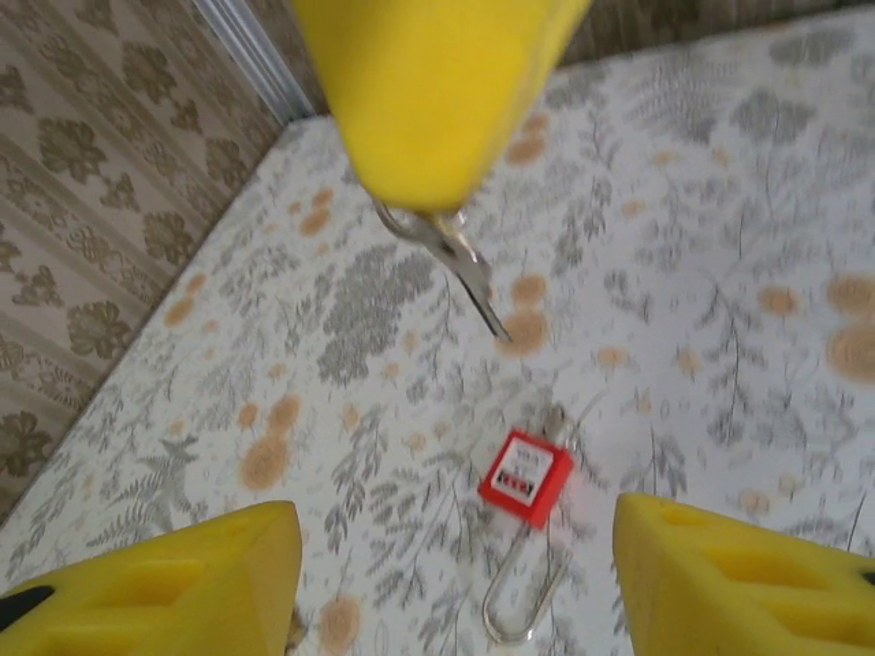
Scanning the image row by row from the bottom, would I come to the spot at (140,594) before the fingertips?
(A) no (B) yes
B

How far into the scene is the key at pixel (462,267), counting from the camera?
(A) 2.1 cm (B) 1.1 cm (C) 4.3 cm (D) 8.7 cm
D

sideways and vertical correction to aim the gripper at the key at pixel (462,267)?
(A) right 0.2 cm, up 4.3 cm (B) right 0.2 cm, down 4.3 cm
A

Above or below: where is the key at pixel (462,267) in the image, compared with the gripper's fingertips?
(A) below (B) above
B

